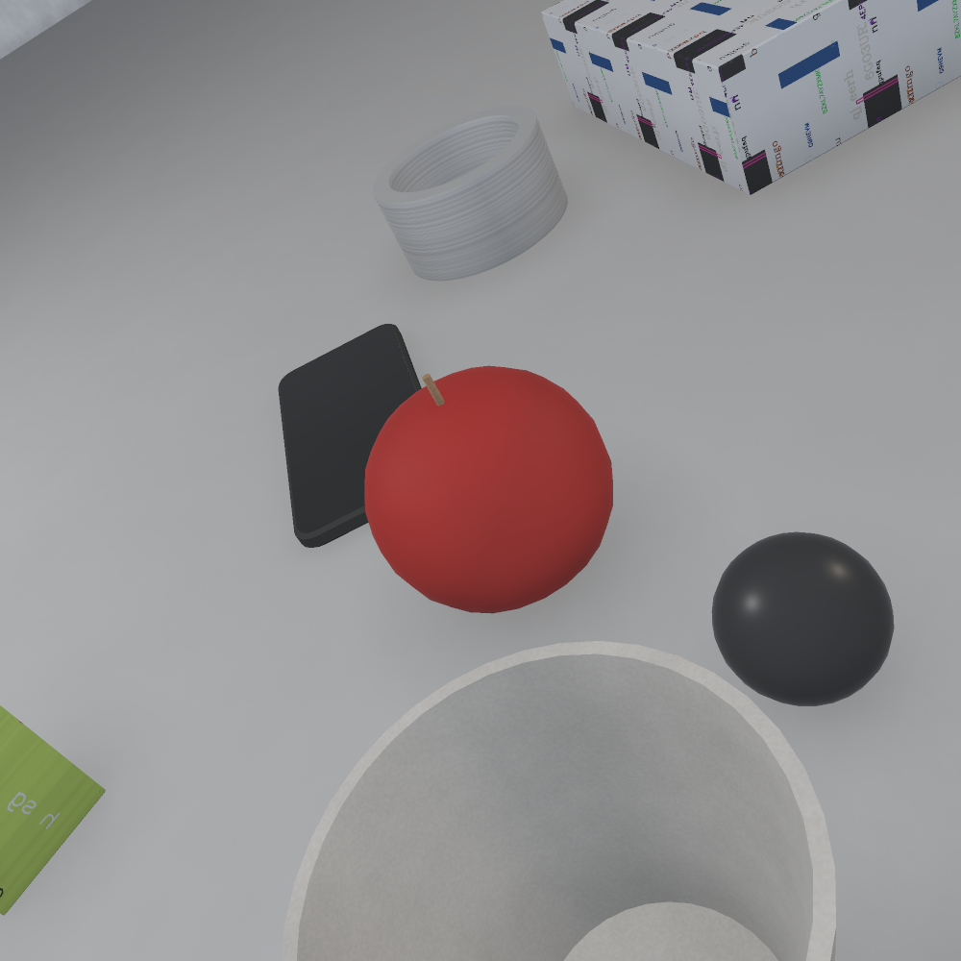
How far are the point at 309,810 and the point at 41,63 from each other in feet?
8.085

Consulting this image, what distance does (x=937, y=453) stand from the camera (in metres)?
0.282

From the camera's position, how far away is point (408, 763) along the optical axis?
0.600ft

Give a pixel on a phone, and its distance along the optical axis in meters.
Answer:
(339, 428), 0.419 meters

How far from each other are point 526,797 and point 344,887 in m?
0.044

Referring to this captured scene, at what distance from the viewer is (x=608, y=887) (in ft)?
0.697

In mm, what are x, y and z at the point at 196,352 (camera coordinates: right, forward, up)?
(-173, 571, 78)

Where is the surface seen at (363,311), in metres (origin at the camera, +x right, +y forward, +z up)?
(-0.064, 0.516, 0.093)

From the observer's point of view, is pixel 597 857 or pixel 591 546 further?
pixel 591 546

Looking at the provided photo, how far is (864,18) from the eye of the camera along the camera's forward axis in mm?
408

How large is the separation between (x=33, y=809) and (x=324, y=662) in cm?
10.2

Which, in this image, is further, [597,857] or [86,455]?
[86,455]

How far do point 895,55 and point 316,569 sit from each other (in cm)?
34.2

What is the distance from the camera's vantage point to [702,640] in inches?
10.51

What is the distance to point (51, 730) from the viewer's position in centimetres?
35.9

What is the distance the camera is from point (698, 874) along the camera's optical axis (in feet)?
0.666

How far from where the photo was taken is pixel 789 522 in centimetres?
28.6

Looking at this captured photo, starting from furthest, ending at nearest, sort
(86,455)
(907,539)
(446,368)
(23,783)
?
(86,455) → (446,368) → (23,783) → (907,539)
